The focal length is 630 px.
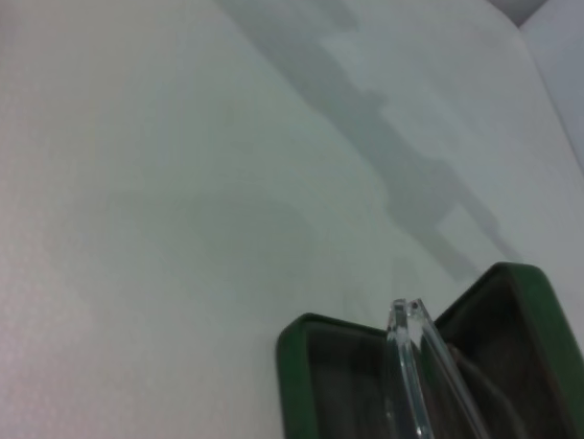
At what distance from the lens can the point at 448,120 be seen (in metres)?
0.459

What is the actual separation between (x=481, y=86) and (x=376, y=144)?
0.209 metres

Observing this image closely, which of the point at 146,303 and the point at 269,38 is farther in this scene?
the point at 269,38

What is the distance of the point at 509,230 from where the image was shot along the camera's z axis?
424 mm

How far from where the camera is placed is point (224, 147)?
28.6 centimetres

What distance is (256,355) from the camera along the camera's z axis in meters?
0.233

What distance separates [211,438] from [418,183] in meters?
0.225

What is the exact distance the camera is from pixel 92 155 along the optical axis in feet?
0.779

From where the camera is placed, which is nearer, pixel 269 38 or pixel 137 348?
pixel 137 348

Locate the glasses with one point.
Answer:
(420, 385)

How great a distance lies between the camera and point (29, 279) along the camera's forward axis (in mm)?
195

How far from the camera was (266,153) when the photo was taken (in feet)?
0.999

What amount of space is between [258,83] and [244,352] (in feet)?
0.521

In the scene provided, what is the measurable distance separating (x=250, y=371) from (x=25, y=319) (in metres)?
0.079

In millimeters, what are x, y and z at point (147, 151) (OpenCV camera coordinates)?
(-58, -28, 256)

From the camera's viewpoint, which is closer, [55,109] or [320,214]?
[55,109]

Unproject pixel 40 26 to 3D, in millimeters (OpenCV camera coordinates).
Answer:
(-102, -78, 260)

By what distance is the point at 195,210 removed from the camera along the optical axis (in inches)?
10.00
